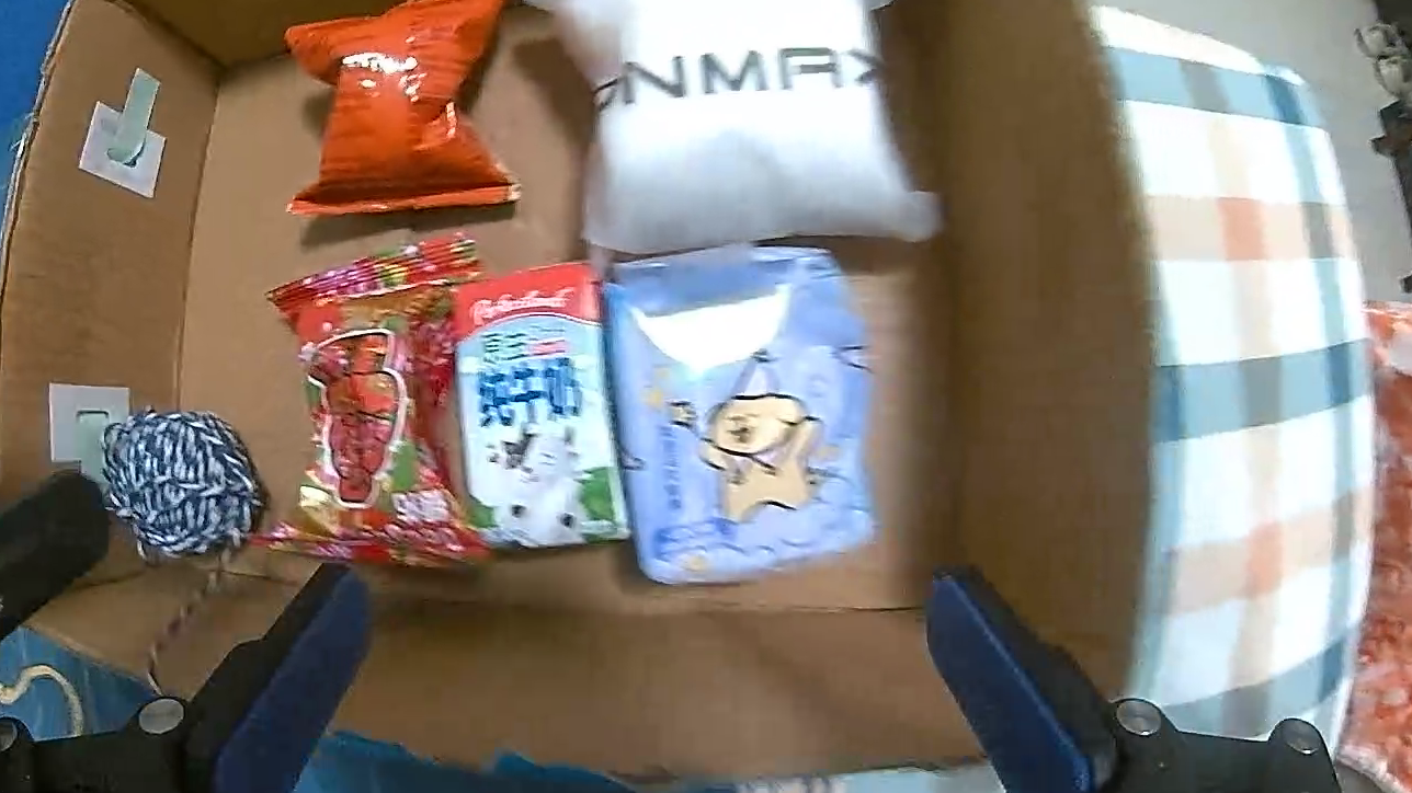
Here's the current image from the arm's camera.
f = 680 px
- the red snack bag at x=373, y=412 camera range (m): 0.20
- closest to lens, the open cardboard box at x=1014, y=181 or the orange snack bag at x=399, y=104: open cardboard box
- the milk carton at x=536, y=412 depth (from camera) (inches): 8
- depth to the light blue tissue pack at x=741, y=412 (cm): 20
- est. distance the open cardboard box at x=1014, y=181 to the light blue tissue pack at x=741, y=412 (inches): 4
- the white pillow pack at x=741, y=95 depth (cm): 18
